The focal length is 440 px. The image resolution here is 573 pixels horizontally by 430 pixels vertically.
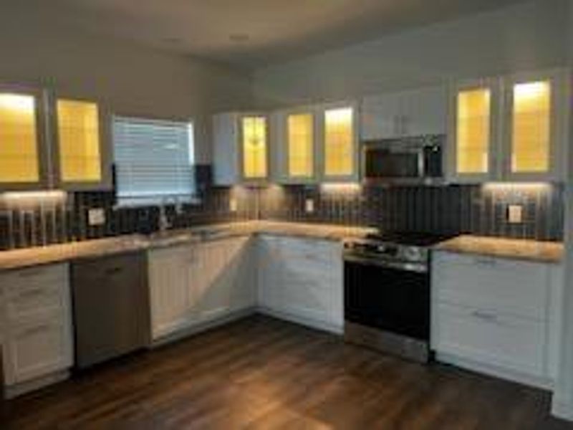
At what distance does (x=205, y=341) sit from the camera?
13.1 feet

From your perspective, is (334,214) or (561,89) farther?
(334,214)

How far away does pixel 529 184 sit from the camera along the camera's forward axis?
135 inches

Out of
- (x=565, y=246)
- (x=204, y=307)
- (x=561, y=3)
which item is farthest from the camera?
(x=204, y=307)

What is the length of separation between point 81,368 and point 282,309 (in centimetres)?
192

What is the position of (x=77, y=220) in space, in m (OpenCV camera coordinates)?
(-1.81, 0.05, 3.83)

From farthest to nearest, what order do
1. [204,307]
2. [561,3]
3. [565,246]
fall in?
[204,307]
[561,3]
[565,246]

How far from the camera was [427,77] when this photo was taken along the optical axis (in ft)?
13.1

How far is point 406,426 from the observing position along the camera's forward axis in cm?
262

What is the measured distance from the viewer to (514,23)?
3449 millimetres

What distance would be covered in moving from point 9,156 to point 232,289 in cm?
226

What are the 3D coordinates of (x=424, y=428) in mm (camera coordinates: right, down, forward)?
(813, 1257, 2602)

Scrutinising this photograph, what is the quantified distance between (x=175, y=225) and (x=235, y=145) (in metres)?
1.06

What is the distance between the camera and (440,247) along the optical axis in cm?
335

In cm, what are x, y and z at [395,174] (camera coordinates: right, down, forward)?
(95, -35, 385)

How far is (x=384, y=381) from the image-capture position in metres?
3.19

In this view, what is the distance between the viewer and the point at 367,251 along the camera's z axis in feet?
12.3

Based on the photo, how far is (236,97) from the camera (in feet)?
17.1

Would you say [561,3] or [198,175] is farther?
[198,175]

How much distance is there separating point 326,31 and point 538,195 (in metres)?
2.26

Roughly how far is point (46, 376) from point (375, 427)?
234 centimetres

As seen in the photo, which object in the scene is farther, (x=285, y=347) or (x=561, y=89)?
(x=285, y=347)

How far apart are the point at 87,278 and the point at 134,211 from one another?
1089 mm
